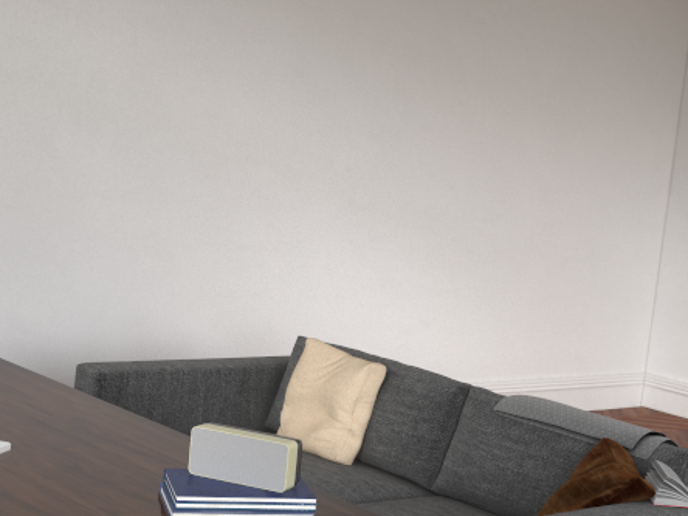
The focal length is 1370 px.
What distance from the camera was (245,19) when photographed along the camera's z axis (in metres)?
7.16

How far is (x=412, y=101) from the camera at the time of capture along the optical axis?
792cm

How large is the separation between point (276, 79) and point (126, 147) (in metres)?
0.94

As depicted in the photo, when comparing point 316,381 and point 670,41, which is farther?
point 670,41

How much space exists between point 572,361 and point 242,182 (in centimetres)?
296

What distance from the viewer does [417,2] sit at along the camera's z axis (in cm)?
785

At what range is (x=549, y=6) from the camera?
8.50 m

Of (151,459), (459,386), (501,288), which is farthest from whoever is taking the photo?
(501,288)

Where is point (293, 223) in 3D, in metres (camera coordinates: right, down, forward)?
(-0.27, -0.18, 7.51)

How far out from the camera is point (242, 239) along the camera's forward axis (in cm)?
732

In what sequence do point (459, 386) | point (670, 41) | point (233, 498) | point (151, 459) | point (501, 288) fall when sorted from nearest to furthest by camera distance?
point (233, 498) < point (151, 459) < point (459, 386) < point (501, 288) < point (670, 41)

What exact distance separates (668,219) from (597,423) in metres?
4.99

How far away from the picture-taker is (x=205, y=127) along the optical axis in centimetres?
709

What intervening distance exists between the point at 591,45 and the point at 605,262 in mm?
1445

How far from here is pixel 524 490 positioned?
4890 millimetres

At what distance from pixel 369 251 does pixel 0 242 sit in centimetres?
219

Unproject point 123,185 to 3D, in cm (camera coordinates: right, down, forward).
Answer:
(-106, -34, 684)

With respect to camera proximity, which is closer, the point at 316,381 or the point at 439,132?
the point at 316,381

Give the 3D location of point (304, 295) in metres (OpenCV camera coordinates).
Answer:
(-0.21, 0.21, 7.62)

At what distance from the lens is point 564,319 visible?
29.5ft

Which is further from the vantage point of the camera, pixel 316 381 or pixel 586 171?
pixel 586 171

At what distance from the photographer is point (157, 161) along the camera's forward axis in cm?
695

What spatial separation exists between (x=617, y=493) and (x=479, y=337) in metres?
4.27
